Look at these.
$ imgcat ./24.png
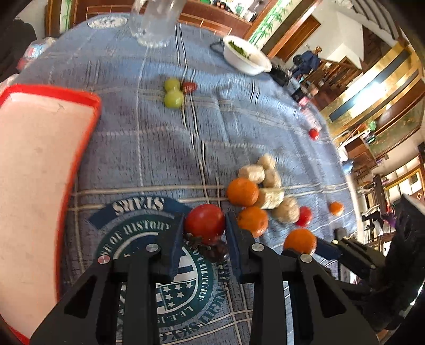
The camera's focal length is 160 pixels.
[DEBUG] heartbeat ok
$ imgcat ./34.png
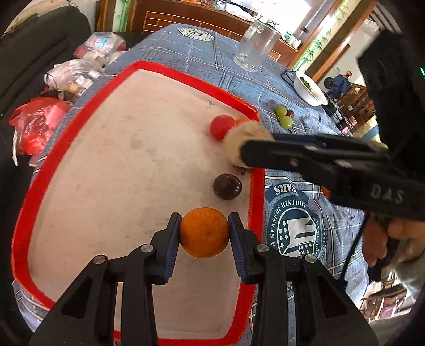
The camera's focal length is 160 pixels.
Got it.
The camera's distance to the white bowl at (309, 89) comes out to 0.402 m.
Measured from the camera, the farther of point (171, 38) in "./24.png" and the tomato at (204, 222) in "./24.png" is point (171, 38) in "./24.png".
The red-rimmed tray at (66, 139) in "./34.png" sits 0.110 m from the camera.
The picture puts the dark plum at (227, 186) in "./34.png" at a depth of 0.159 m.
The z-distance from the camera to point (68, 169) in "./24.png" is 0.124 m.
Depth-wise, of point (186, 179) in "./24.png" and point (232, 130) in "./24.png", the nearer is point (186, 179) in "./24.png".
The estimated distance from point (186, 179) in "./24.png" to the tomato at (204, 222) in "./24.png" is 0.079 m.
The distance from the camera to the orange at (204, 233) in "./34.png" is 0.097 m.
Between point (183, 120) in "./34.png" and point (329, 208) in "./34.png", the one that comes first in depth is point (183, 120) in "./34.png".
